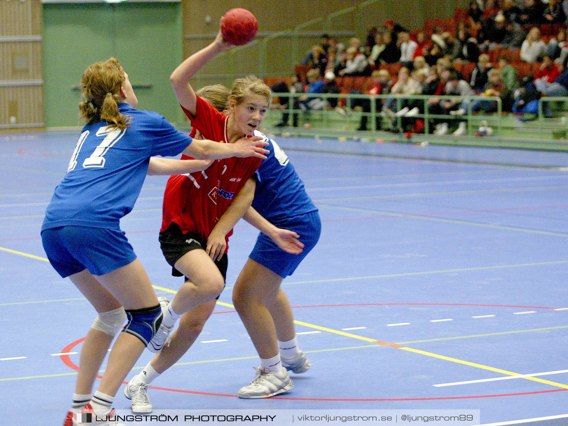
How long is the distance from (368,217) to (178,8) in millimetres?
21371

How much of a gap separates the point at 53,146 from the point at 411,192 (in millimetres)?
12514

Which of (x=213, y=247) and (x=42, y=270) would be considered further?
(x=42, y=270)

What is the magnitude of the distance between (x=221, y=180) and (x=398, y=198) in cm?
826

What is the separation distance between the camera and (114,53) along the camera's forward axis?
1181 inches

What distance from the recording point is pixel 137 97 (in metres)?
30.3

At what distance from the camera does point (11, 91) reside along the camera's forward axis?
94.3 ft

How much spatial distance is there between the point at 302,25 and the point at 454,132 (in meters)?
12.2

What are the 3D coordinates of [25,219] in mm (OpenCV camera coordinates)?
(-3154, 79, 11036)

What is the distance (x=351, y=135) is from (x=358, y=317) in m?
17.7

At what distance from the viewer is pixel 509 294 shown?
6.81 metres

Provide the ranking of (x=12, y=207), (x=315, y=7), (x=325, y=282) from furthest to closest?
(x=315, y=7), (x=12, y=207), (x=325, y=282)

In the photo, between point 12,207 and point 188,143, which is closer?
point 188,143

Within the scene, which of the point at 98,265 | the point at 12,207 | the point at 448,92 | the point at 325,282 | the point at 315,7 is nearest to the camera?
the point at 98,265

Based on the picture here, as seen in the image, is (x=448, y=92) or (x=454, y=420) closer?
(x=454, y=420)

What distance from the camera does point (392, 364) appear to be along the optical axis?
5.05 meters

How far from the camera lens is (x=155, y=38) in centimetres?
3053

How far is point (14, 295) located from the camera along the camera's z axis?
6.90 metres

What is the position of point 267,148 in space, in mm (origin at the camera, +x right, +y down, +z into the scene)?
(-82, -331, 4632)

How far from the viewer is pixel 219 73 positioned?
101 ft

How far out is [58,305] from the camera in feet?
21.6

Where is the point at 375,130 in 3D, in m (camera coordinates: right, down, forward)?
(2.33, -2.10, 23.18)

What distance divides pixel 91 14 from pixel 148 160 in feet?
87.3
